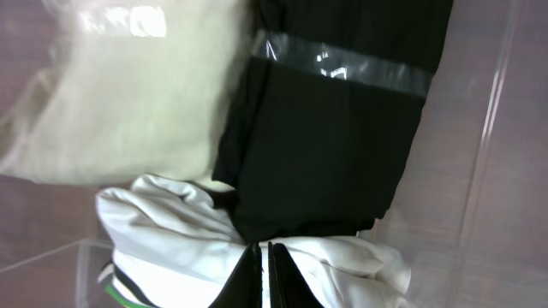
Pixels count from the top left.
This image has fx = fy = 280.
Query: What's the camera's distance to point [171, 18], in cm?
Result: 14.9cm
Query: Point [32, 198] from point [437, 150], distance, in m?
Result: 0.343m
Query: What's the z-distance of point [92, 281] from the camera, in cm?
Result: 24.6cm
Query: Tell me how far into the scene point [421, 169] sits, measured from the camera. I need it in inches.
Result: 8.2in
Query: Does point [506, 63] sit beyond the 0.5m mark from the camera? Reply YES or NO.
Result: NO
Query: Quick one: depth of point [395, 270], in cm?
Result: 14.2cm
